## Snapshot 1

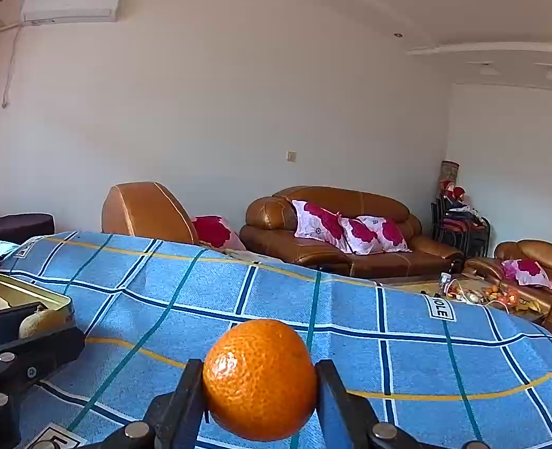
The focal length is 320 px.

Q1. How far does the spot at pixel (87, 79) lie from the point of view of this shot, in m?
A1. 2.0

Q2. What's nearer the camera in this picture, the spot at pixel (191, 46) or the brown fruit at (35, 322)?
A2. brown fruit at (35, 322)

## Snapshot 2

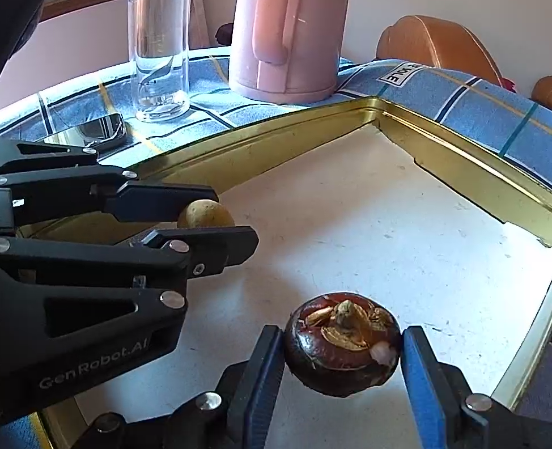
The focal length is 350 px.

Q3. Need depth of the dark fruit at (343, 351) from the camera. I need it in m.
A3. 0.1

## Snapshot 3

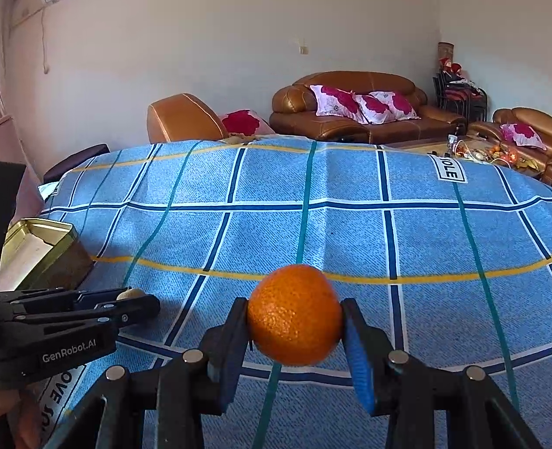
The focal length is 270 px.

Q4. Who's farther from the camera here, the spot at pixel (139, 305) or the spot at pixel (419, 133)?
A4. spot at pixel (419, 133)

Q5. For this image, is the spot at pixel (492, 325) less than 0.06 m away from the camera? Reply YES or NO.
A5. NO

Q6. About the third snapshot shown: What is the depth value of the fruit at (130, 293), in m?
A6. 0.2

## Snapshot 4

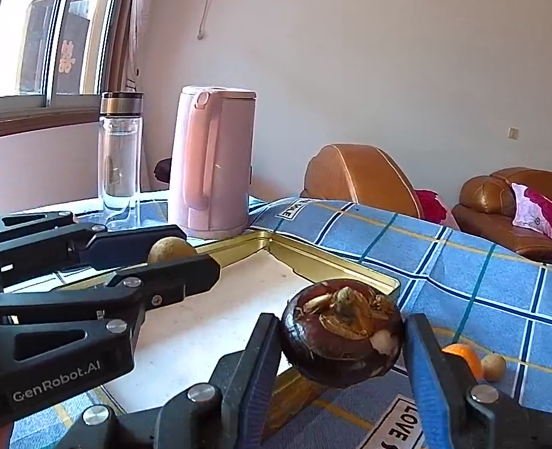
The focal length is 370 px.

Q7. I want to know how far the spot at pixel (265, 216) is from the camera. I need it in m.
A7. 0.6

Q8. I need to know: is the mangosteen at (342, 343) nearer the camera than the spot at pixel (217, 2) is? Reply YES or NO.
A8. YES

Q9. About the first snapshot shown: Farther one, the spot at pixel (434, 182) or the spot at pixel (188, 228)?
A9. spot at pixel (434, 182)

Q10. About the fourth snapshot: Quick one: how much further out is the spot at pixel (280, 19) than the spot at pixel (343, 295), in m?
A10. 2.2

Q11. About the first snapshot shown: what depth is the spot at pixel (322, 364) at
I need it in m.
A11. 0.1

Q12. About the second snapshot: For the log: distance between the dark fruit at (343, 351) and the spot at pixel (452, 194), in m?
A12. 0.2

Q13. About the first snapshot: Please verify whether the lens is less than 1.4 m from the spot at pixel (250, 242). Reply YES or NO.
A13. NO

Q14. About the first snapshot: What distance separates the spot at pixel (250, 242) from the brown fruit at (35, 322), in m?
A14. 2.4

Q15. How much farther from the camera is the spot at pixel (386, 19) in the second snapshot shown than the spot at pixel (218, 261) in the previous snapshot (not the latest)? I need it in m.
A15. 1.7

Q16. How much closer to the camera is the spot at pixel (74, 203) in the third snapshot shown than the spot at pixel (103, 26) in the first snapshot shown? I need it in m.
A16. 1.6

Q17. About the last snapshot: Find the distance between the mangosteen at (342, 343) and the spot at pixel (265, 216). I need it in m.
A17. 0.5

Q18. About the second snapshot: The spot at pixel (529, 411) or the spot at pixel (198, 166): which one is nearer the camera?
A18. spot at pixel (529, 411)

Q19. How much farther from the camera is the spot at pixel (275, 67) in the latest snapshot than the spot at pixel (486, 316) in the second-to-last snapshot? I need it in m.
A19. 2.3

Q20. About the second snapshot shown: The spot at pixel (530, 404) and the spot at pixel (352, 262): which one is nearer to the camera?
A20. spot at pixel (530, 404)

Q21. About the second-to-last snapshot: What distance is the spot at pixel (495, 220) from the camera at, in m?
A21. 0.2

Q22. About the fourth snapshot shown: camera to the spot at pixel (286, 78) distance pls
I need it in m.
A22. 2.4

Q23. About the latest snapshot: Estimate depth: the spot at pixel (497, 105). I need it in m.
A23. 2.4

